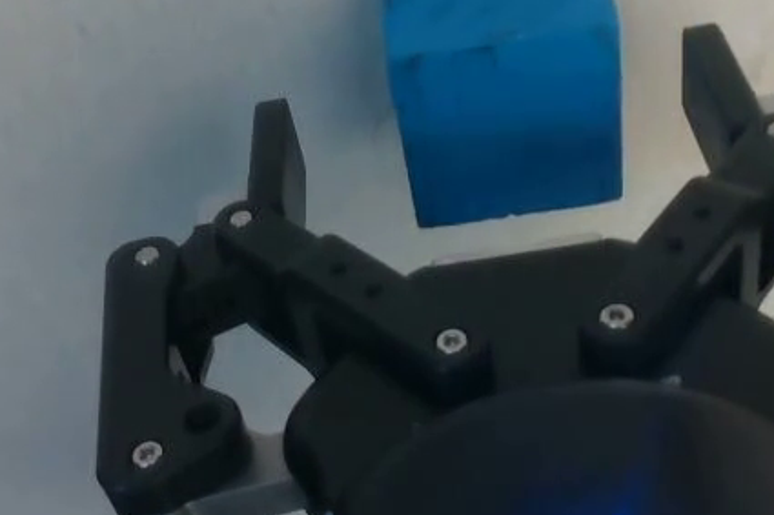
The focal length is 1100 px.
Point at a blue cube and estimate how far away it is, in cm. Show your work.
Location: (501, 17)
Opposite edges: (390, 86), (619, 54)
Span in pixels = sqrt((619 - 390)^2 + (86 - 54)^2) = 231 px
Real span ≈ 4.8 cm
Depth = focal length * real span / span in pixels = 1100 * 4.8 / 231 = 22.9 cm
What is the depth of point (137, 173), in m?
0.319
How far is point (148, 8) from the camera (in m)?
0.283
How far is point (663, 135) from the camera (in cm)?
31.0
